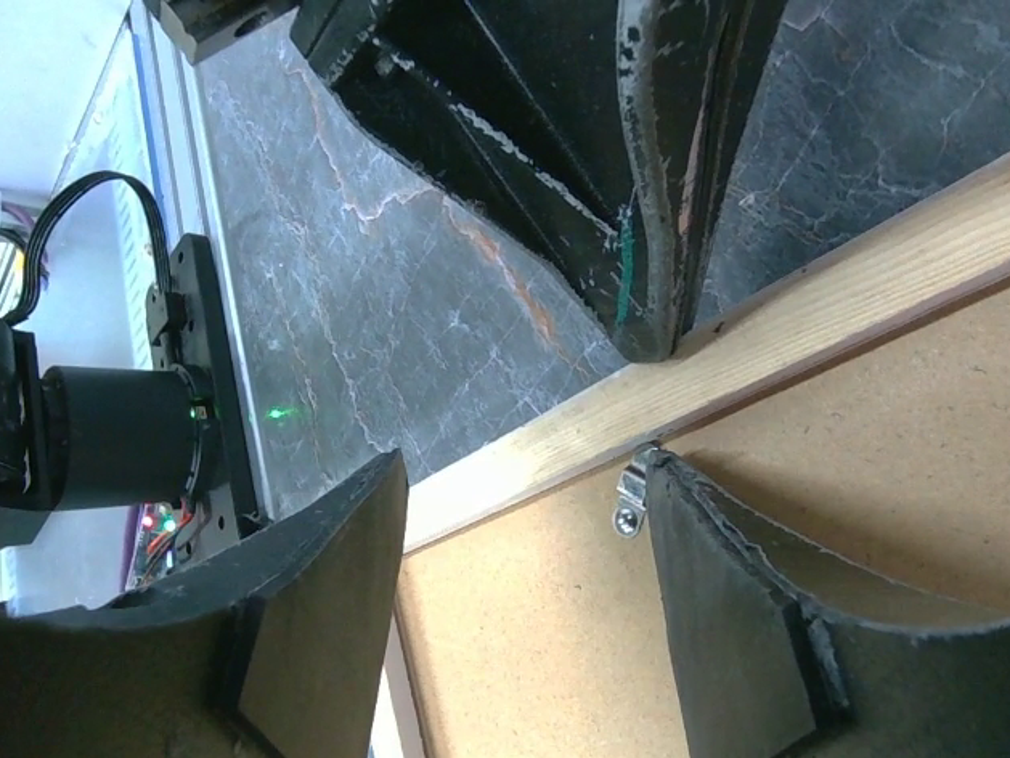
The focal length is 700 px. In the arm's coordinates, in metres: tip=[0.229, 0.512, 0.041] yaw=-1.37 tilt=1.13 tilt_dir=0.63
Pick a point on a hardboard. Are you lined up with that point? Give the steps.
Hardboard: at (988, 458)
Where the gripper would land if lowered straight down: (567, 464)
Error right in the picture: about 0.082 m
Error up in the picture: about 0.003 m
Picture right, in the arm's axes = (cos(yaw), sin(yaw)) = (cos(-1.37), sin(-1.37)) = (0.199, -0.980)
Picture up, in the arm's axes = (-sin(yaw), cos(yaw)) = (0.980, 0.199)
Move = error right * picture right + error up * picture up = 0.082 * (0.199, -0.980) + 0.003 * (0.980, 0.199) = (0.019, -0.080) m
Goal = tip + move = (0.229, 0.512) + (0.019, -0.080) = (0.248, 0.432) m
Distance to move = sqrt(0.019^2 + (-0.080)^2) = 0.082 m
Lined up (within 0.02 m)? 0.082 >= 0.02, so no
